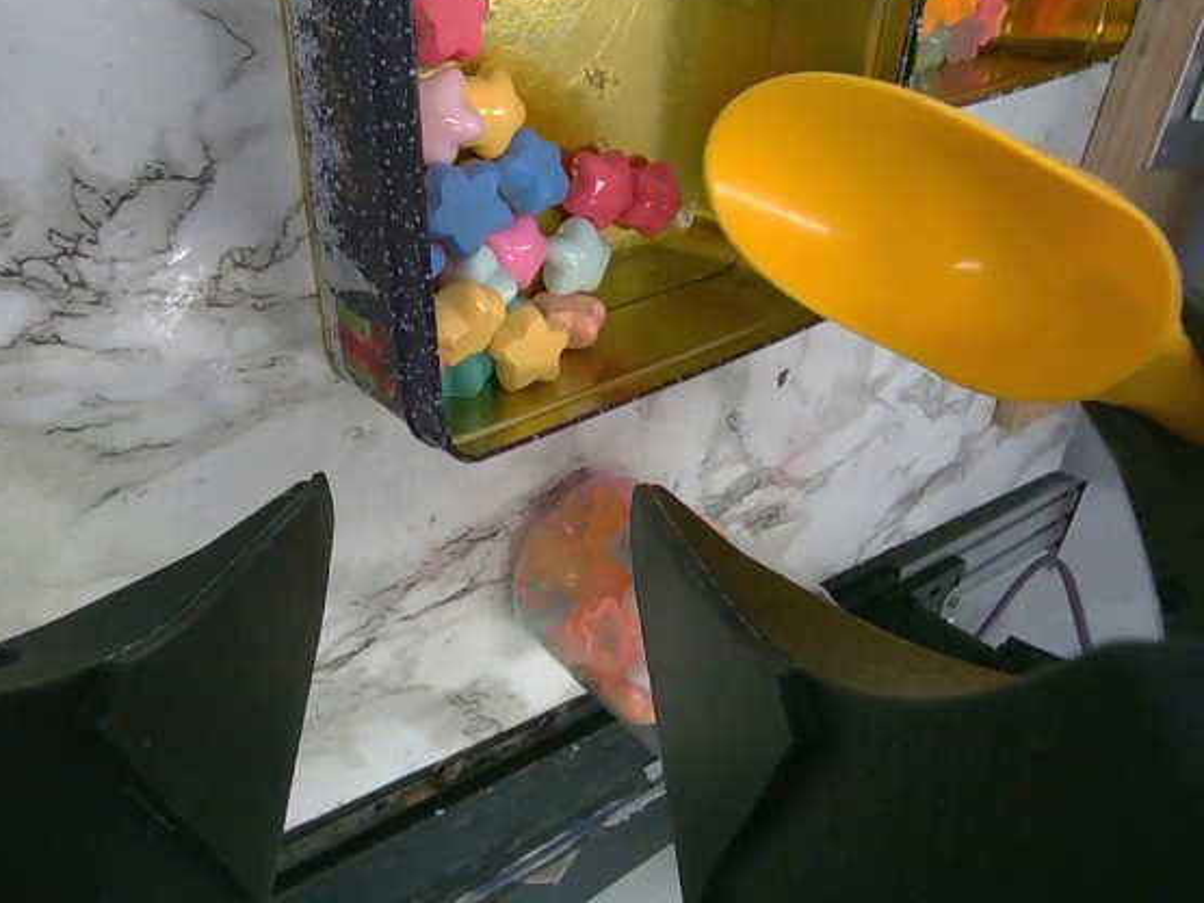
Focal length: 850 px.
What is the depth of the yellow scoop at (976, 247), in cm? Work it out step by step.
Real size: about 5.9 cm
Edge pixels: (921, 359), (1027, 146)
Apparent size = sqrt((1027 - 921)^2 + (359 - 146)^2) = 238 px
Distance from the camera = focal length * real size / apparent size = 850 * 5.9 / 238 = 21.1 cm
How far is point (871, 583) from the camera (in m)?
0.54
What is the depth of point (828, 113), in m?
0.20
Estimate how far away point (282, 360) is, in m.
0.22
